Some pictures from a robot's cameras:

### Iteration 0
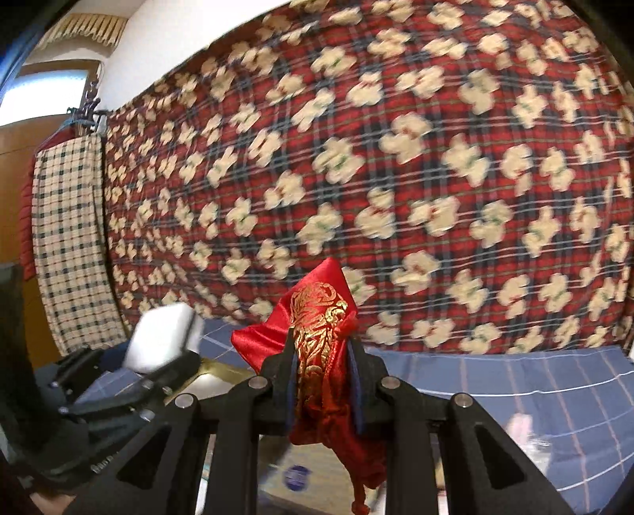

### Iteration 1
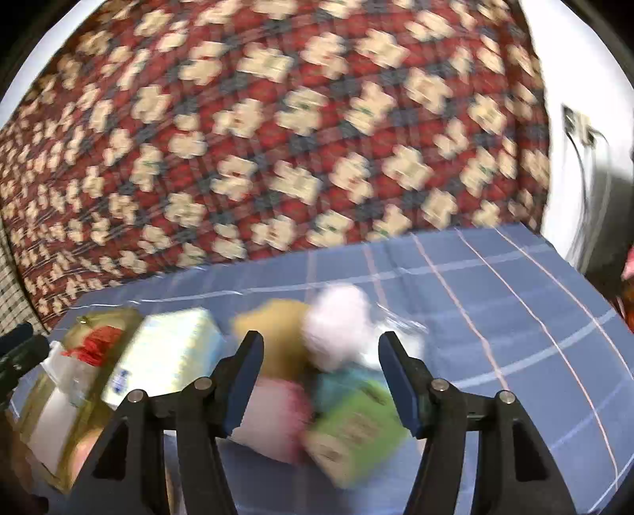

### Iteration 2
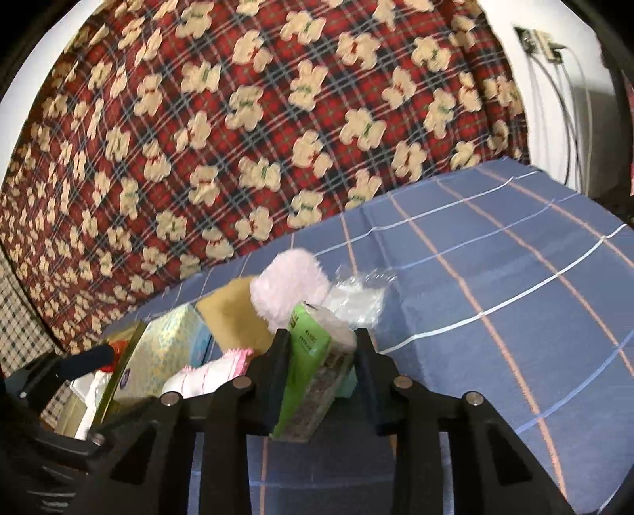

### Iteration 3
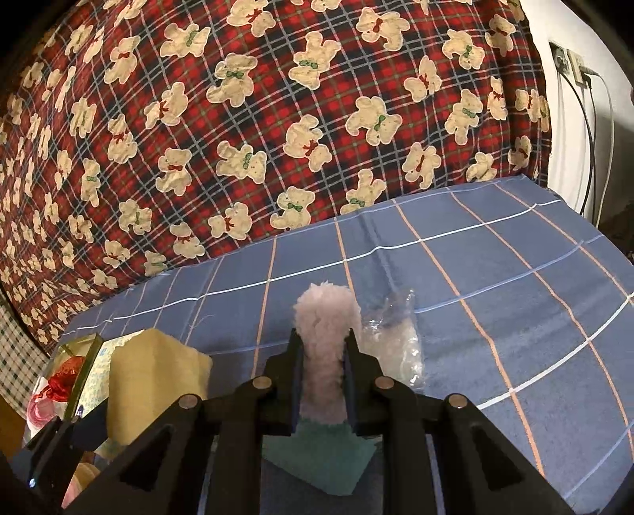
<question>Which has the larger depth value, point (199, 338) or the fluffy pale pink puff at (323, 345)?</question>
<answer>Point (199, 338) is the farther one.</answer>
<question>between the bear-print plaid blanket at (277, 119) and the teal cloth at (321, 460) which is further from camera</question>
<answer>It would be the bear-print plaid blanket.</answer>
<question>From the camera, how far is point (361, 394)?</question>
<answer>The camera is 2.9 inches from point (361, 394).</answer>
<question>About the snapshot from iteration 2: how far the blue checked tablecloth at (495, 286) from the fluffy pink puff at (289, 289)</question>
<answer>It comes to 6.7 inches.</answer>
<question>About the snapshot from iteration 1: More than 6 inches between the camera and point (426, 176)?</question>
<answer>yes</answer>
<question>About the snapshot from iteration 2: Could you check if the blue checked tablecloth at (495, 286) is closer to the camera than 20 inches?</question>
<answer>yes</answer>
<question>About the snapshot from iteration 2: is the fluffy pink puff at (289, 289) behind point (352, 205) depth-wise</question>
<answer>no</answer>
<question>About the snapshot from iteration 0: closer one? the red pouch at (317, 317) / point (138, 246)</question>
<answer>I'd say the red pouch at (317, 317).</answer>
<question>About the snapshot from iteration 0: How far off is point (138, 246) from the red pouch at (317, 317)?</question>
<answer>Approximately 33.8 inches.</answer>
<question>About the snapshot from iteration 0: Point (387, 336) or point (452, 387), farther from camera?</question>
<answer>It would be point (387, 336).</answer>
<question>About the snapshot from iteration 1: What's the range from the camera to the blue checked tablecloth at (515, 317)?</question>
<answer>Roughly 8.0 inches from the viewpoint.</answer>
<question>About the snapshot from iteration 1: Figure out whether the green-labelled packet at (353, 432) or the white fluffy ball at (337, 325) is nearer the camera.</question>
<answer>I'd say the green-labelled packet.</answer>
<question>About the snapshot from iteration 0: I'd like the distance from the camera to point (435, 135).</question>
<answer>Estimated at 10.9 inches.</answer>
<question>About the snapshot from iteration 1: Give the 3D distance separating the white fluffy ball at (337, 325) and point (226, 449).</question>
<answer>Around 5.5 inches.</answer>
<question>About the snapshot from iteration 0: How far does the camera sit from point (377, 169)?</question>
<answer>12.7 inches or so.</answer>
